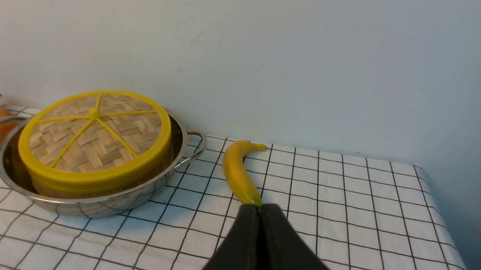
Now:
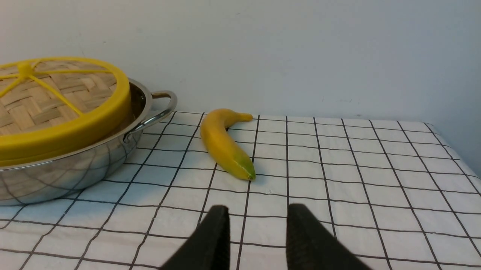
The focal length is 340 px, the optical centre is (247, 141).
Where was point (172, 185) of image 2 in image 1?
[198, 209]
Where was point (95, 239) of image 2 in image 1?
[143, 252]
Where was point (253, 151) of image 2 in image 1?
[263, 183]
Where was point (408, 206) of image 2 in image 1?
[378, 248]
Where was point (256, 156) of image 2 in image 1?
[265, 188]
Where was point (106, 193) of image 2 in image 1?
[150, 213]
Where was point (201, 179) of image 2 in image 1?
[220, 206]
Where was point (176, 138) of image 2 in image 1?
[202, 164]
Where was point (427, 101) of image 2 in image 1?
[418, 148]
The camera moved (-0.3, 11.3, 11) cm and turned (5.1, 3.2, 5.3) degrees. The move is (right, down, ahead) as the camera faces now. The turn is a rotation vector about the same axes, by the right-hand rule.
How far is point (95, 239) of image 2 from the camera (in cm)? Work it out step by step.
In image 1: (143, 252)
Lens distortion: small
Without the rotation = (143, 252) rotated by (-5.1, -3.2, -5.3) degrees = (131, 300)
Shift in y = 300 - 239 = 61 px
Pixels from centre = 300 - 141 = 159 px
Depth = (focal length * move down - pixels from centre * move ahead) / shift = (340 * 11.3 - 159 * 11) / 61 = (3842 - 1749) / 61 = 2093 / 61 = 34.3 cm
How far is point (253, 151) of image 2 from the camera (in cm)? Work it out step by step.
In image 1: (263, 183)
Lens distortion: small
Without the rotation = (263, 183) rotated by (-5.1, -3.2, -5.3) degrees = (249, 213)
Shift in y = 213 - 151 = 62 px
Pixels from centre = 213 - 141 = 72 px
Depth = (focal length * move down - pixels from centre * move ahead) / shift = (340 * 11.3 - 72 * 11) / 62 = (3842 - 792) / 62 = 3050 / 62 = 49.2 cm
